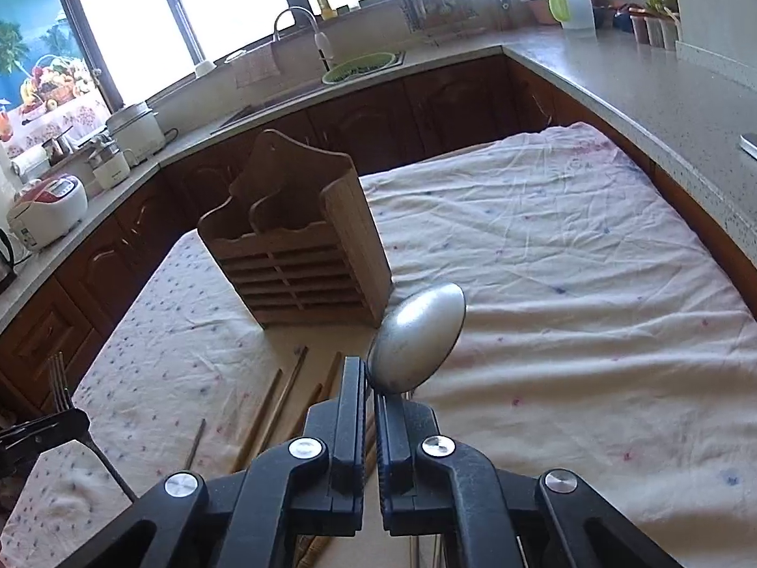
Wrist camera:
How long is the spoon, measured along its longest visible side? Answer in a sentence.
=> It measures roughly 0.039m.
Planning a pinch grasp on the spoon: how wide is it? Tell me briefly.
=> roughly 0.022m
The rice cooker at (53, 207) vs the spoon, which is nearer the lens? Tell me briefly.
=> Should be the spoon.
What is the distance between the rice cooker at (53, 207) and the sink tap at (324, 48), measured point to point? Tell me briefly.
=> ~1.282m
